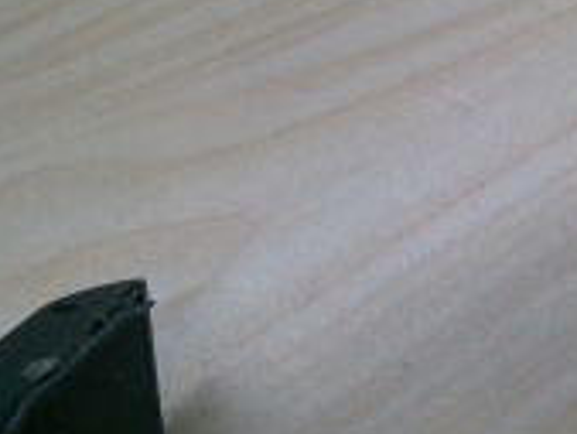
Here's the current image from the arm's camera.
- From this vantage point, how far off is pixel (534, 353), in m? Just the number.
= 0.097
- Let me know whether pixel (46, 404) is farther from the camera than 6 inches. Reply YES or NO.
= NO
